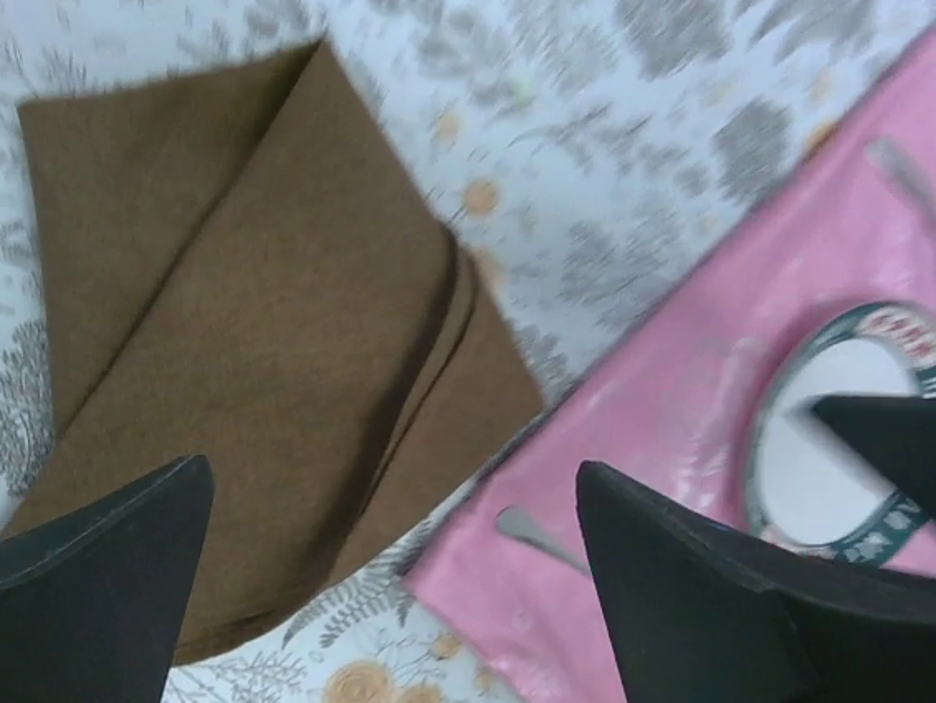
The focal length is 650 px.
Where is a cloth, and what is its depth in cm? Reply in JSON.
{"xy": [265, 308], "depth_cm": 29.2}
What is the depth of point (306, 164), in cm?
28.0
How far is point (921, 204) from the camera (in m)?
0.425
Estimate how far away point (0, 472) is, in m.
0.279
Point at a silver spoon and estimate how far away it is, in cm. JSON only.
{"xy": [515, 523], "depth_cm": 37.1}
